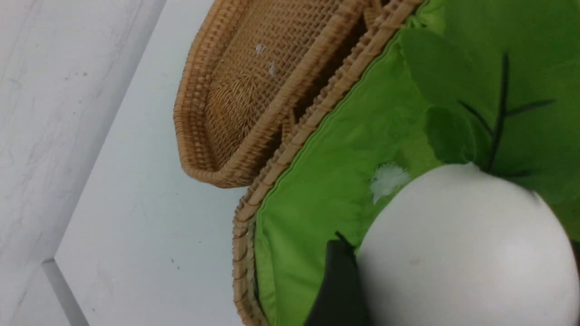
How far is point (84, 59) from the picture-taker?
0.456 meters

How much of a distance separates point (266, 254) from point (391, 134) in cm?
10.0

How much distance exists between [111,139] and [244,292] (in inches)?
14.66

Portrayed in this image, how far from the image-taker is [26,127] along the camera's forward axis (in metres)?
0.468

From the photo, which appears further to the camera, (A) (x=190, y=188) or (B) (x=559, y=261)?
(A) (x=190, y=188)

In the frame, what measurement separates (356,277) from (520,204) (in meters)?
0.041

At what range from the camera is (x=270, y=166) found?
0.745 feet

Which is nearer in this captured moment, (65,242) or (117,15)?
(117,15)

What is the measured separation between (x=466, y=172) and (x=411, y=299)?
3.7cm

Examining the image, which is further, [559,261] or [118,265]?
[118,265]

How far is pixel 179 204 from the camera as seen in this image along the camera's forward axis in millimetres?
439

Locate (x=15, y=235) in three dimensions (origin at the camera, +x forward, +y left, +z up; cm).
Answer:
(56.5, 38.2, -9.3)

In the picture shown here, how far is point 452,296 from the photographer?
0.288 feet

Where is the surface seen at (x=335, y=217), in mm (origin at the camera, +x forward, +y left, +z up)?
(252, -26, -30)

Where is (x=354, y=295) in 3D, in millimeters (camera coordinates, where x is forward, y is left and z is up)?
(89, -13, -28)

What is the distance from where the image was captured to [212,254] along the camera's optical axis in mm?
409

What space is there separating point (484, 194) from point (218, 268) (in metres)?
0.343

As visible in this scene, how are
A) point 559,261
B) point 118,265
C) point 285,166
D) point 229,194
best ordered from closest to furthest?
point 559,261 → point 285,166 → point 229,194 → point 118,265

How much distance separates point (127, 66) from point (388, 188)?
1.257 ft

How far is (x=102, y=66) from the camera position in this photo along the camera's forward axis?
476 mm

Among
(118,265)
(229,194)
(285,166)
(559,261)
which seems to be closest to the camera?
(559,261)

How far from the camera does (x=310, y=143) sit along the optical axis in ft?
0.726

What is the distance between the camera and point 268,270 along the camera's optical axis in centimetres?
22.7
